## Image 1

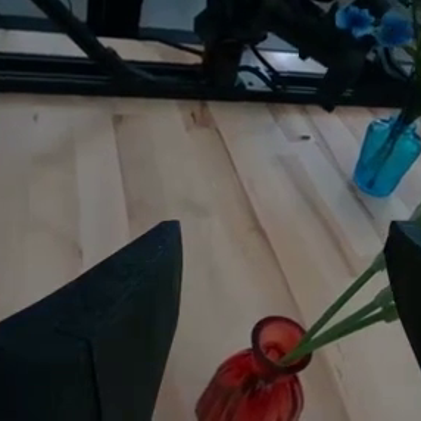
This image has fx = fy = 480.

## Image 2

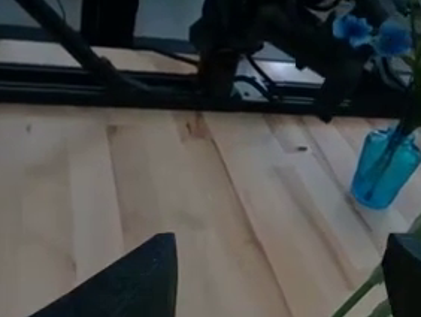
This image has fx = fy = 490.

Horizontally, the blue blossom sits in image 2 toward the right.
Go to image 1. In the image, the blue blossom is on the right.
